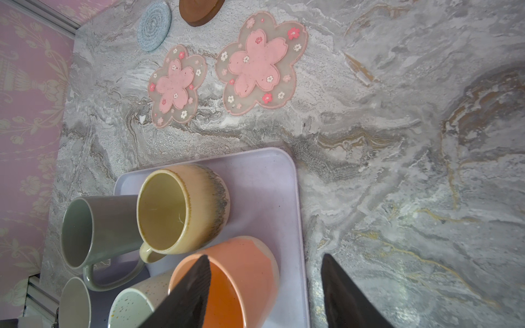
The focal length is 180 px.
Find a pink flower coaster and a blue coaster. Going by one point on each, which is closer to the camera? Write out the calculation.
Pink flower coaster: pixel (254, 66), depth ≈ 28.3 cm
Blue coaster: pixel (155, 21), depth ≈ 39.5 cm
Comparison: 28.3 < 39.5
Closer: pink flower coaster
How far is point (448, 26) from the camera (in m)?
0.189
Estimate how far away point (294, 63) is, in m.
0.257
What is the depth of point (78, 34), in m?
0.569
